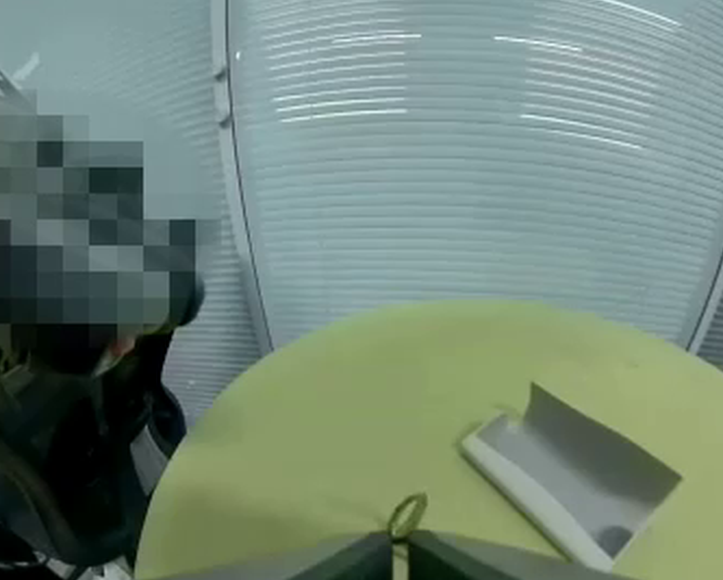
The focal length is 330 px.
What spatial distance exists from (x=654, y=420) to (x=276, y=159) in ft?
2.515

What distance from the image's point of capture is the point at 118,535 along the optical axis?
456mm

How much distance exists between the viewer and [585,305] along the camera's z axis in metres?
0.658

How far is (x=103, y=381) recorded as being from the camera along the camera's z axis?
502 millimetres

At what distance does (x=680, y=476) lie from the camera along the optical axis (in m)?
0.147

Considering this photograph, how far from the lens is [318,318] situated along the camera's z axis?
775mm

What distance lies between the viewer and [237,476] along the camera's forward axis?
0.259m

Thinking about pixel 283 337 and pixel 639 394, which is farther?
pixel 283 337

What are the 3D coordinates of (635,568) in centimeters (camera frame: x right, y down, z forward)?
(20.6, 19.7, 13.8)

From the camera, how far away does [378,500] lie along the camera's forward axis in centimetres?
23.1

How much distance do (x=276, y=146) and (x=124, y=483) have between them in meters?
0.722

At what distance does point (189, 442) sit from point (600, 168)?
81.4 centimetres

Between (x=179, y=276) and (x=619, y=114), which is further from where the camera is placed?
(x=619, y=114)

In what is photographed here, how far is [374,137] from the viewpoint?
2.049 ft

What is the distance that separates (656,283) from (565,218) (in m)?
0.291

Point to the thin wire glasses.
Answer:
[404,513]

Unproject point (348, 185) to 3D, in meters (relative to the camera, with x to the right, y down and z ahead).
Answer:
(-0.027, -0.208, 0.663)
